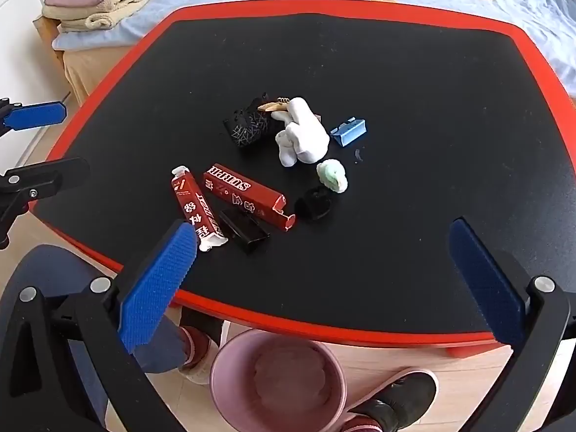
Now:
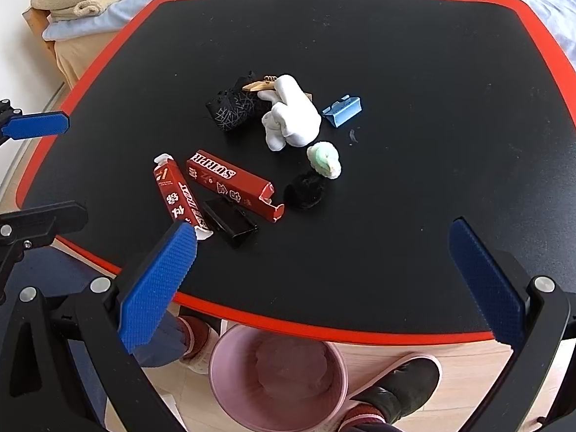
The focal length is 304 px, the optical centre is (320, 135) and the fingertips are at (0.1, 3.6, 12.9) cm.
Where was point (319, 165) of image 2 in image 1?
[327, 180]
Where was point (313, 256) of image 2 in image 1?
[321, 262]
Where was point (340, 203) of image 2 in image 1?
[347, 216]
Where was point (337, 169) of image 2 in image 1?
[344, 184]
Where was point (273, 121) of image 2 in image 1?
[287, 139]
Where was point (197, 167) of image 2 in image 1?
[213, 179]
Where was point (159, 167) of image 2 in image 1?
[177, 178]
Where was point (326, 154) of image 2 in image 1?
[334, 170]
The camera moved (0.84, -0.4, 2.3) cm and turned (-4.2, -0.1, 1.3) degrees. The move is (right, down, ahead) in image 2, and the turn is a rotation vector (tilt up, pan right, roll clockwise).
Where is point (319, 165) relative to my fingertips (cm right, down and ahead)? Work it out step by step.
Same point in image 1: (327, 180)
Lens distortion: small
With the camera's turn undone = (327, 180) rotated by (4.2, 0.1, -1.3) degrees = (328, 157)
Parallax in x = 328 - 319 = 9 px, too small to triangulate
Estimated depth ≈ 22.2 cm
Right of the camera = (x - centre x) × depth / focal length = (319 - 320) × 22.2 / 304 = -0.1 cm
Down from the camera = (y - centre y) × depth / focal length = (165 - 135) × 22.2 / 304 = 2.2 cm
Offset = (right, down, depth) - fingertips = (-0.1, 2.2, 22.2) - (0.1, 3.6, 12.9) = (-0.2, -1.4, 9.3) cm
Is that point where the fingertips would close? no
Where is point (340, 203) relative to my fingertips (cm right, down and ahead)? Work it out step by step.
Same point in image 1: (347, 216)
Lens distortion: small
With the camera's turn undone = (347, 216) rotated by (4.2, 0.1, -1.3) degrees = (349, 192)
Parallax in y = 192 - 203 = -11 px
Pixels from centre = 192 - 135 = 57 px
Depth = (focal length × move down - pixels from centre × move ahead) / parallax = (304 × (-0.4) - 57 × 2.3) / (-11) = (-121.6 - 131.1) / (-11) = -252.7 / (-11) = 23.0 cm
Right of the camera = (x - centre x) × depth / focal length = (340 - 320) × 23.0 / 304 = 1.5 cm
Down from the camera = (y - centre y) × depth / focal length = (203 - 135) × 23.0 / 304 = 5.1 cm
Offset = (right, down, depth) - fingertips = (1.5, 5.1, 23.0) - (0.1, 3.6, 12.9) = (1.4, 1.5, 10.1) cm
Is that point where the fingertips would close? no
